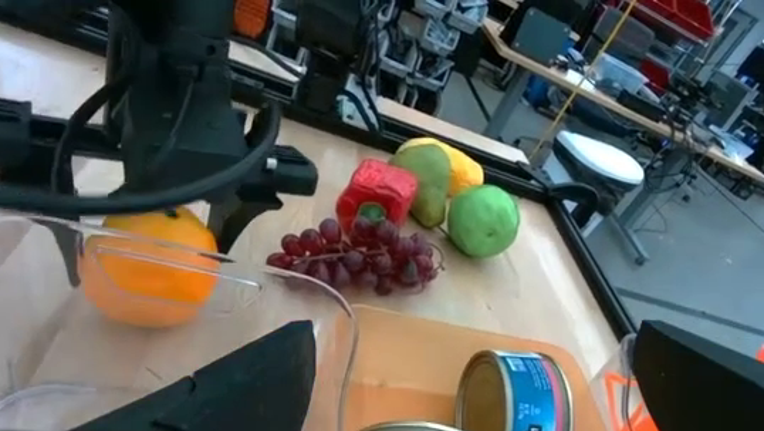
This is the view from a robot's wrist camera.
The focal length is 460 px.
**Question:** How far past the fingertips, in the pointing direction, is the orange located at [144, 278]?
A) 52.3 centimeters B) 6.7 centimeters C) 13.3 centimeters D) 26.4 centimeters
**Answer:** C

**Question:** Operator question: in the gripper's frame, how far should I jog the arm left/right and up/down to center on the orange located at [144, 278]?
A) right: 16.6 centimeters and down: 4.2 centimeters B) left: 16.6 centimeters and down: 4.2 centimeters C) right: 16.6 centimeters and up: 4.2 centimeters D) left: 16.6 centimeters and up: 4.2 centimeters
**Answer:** B

